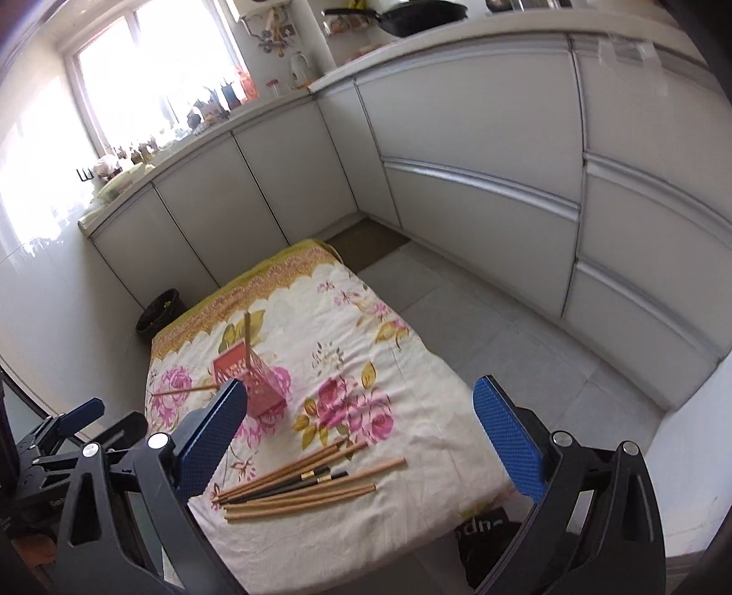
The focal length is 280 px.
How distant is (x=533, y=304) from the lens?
2.306 feet

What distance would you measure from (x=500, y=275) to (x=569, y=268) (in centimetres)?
26.2

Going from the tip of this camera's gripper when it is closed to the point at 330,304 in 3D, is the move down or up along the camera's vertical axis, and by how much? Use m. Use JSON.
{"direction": "up", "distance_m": 0.033}

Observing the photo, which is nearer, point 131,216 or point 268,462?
point 268,462

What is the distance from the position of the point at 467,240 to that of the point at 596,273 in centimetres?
42.6

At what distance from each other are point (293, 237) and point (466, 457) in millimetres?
1252

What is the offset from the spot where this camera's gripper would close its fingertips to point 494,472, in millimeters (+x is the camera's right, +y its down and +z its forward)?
(153, 159, 126)

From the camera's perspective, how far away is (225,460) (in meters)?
0.37

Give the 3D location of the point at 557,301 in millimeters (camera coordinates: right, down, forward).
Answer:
(490, -2, 581)

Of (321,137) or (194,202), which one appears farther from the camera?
(321,137)

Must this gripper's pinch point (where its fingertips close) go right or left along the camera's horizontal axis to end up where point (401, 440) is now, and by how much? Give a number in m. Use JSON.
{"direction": "right", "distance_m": 0.051}

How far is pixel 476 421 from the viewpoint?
0.31 metres

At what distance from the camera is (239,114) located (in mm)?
1257

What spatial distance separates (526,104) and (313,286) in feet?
1.97

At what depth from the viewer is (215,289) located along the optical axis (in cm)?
124.4

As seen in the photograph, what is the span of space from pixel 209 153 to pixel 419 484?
1277 millimetres

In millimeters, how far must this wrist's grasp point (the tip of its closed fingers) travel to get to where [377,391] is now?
283

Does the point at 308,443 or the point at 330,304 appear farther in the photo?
the point at 330,304

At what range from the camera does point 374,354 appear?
0.45 meters

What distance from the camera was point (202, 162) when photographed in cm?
93.8

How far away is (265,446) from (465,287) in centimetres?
79.0

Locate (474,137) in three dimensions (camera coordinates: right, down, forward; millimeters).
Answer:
(259, -377, 529)

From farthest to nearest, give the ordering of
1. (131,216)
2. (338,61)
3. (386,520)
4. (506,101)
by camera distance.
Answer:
(338,61)
(131,216)
(506,101)
(386,520)

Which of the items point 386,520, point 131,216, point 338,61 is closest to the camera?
point 386,520

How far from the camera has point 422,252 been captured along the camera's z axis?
1.13 metres

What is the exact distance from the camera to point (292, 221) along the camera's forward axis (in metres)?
1.28

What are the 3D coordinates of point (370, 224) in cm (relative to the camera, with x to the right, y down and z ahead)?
(5.0, -41.5, 145.4)
